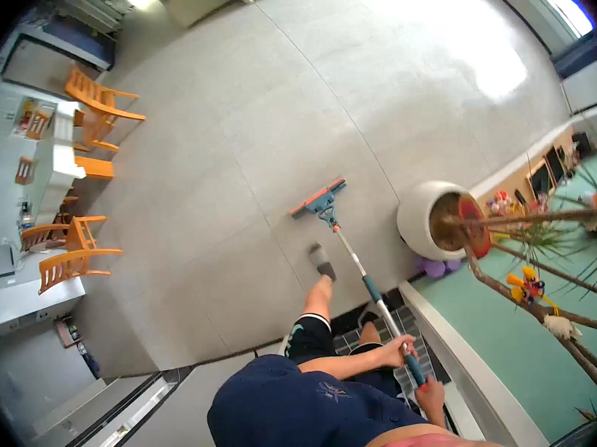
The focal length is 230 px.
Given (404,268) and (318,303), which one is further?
(404,268)

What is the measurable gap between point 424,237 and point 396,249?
13.49 inches

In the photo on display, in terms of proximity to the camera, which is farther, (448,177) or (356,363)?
(448,177)

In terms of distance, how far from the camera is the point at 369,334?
109.3cm

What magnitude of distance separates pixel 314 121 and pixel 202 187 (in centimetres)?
89.9

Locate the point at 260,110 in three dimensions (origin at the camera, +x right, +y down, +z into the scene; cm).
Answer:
(-25.6, -76.1, 140.2)

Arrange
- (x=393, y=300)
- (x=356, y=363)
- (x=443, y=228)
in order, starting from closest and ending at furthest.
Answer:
(x=356, y=363) → (x=443, y=228) → (x=393, y=300)

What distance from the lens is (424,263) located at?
1134mm

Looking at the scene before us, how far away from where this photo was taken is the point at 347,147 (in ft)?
4.402

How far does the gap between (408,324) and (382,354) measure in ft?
3.455

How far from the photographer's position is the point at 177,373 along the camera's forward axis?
67.36 inches

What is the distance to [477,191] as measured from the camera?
109.3cm

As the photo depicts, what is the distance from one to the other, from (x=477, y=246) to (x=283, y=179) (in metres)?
1.144

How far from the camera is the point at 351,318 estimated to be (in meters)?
1.396

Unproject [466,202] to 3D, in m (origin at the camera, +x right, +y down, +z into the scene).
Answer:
(0.629, -0.084, 0.695)

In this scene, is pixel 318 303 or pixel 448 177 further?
pixel 448 177

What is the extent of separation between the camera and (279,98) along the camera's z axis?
4.488ft

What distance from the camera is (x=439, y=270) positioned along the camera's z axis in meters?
1.093

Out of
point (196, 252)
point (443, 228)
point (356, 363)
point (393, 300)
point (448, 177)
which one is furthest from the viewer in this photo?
point (393, 300)

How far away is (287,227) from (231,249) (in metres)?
0.441

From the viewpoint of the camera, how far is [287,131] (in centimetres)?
139.2

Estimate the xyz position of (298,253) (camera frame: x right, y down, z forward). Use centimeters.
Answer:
(-0.1, 20.0, 150.6)

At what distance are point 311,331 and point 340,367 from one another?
1.003ft
